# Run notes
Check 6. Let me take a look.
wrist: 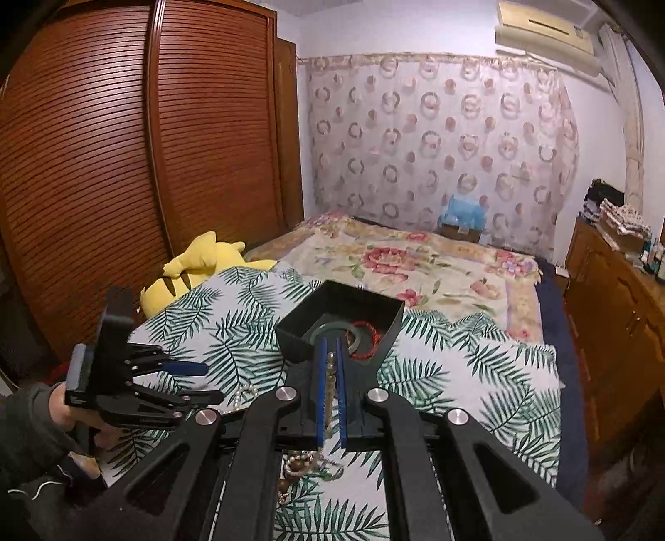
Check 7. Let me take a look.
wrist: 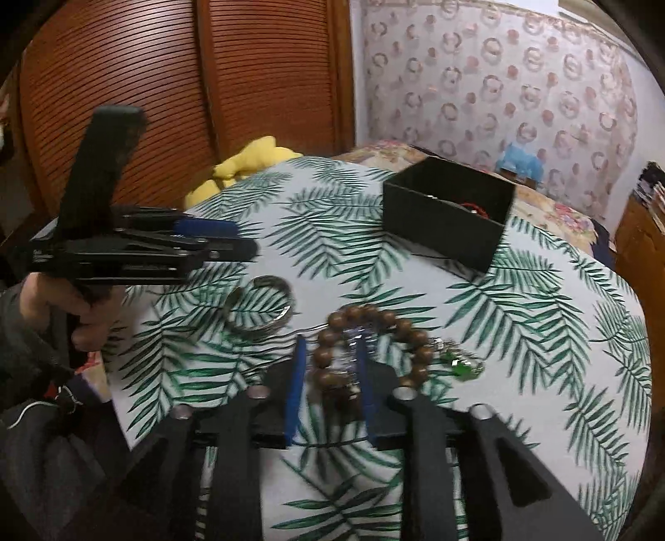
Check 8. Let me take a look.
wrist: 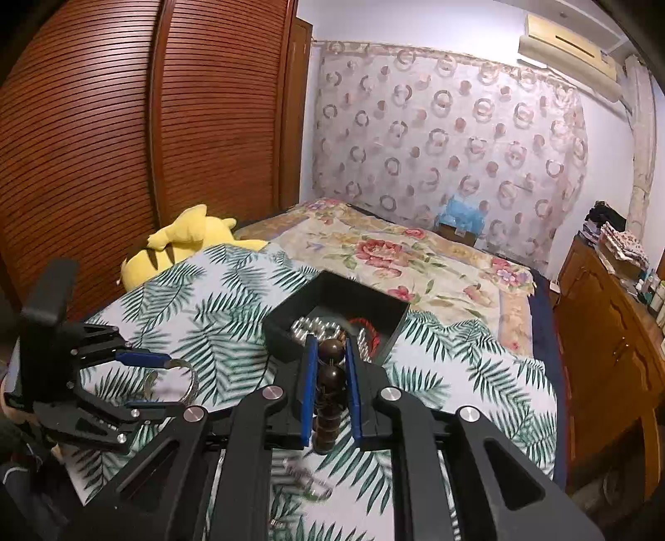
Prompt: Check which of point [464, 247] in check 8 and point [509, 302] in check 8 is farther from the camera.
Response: point [464, 247] in check 8

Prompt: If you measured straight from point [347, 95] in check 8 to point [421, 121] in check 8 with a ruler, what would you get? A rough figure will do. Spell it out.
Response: sixty-eight centimetres

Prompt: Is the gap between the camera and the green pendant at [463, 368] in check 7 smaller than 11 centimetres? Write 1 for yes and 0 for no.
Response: 0

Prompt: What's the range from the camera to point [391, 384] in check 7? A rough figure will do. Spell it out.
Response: nine centimetres

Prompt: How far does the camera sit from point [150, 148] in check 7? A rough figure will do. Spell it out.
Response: sixty-four centimetres

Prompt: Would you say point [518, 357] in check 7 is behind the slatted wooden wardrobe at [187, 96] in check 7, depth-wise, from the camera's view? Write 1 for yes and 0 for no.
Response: 0

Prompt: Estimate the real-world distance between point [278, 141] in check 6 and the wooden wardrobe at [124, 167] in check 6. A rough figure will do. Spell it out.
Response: eighty-seven centimetres

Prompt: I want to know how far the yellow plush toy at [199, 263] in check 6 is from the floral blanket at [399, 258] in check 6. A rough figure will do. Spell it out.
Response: eighty-eight centimetres

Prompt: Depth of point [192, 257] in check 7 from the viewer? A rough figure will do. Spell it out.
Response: fourteen centimetres

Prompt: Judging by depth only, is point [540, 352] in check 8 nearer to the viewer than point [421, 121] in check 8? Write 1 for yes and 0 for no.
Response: 1

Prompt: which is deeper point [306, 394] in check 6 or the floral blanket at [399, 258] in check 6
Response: the floral blanket at [399, 258] in check 6

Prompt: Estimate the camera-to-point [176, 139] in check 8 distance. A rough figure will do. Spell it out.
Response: seventy-four centimetres

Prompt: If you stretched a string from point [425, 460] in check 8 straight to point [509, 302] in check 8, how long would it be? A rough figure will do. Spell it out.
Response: one hundred fourteen centimetres

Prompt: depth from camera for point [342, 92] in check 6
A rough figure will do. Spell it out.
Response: one hundred seventy-eight centimetres

